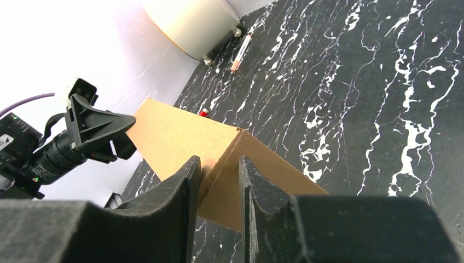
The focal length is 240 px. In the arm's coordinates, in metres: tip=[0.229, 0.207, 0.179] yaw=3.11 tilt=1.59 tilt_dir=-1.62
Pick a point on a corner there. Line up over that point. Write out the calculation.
Corner there: pixel (219, 165)
Where the gripper would land: (220, 162)
Error right in the image ≈ 0.001 m
Error up in the image ≈ -0.004 m
Image right, in the arm's axes = (cos(yaw), sin(yaw)) = (cos(3.11), sin(3.11)) = (-1.000, 0.032)
Image up, in the arm's axes = (-sin(yaw), cos(yaw)) = (-0.032, -1.000)
Move = error right · image right + error up · image up = 0.001 · (-1.000, 0.032) + (-0.004) · (-0.032, -1.000) = (-0.001, 0.004) m
New position = tip + move = (0.229, 0.207) + (-0.001, 0.004) = (0.228, 0.211) m
Length of the move = √((-0.001)² + 0.004²) = 0.004 m
Lined up to begin with (within 0.02 m)? 0.004 < 0.02, so yes
